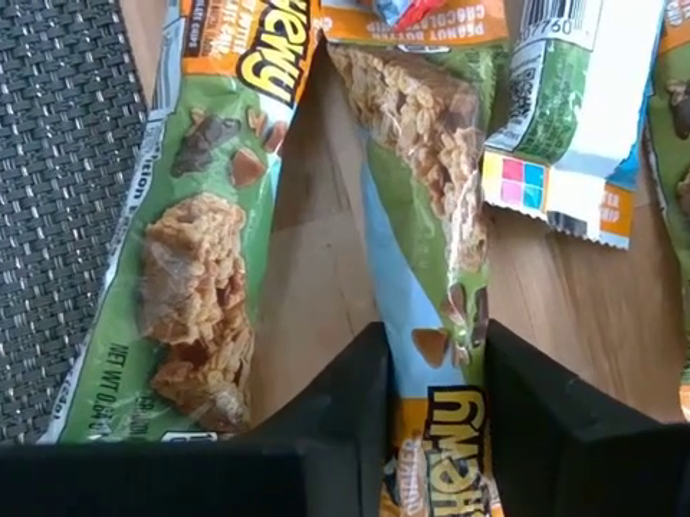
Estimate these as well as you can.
the spot at pixel column 337, row 399 or the spot at pixel column 236, row 131 nearer camera:
the spot at pixel column 337, row 399
the spot at pixel column 266, row 135 camera range:
9.3 centimeters
dist the spot at pixel column 508, row 188 to the spot at pixel column 683, row 198:
4.3 centimeters
the spot at pixel column 469, row 122 depth value:
9.0 centimeters
viewer distance to the spot at pixel column 683, row 198:
9.9 centimeters
distance the spot at pixel column 236, row 131 to the spot at pixel column 266, row 135:
0.6 centimeters
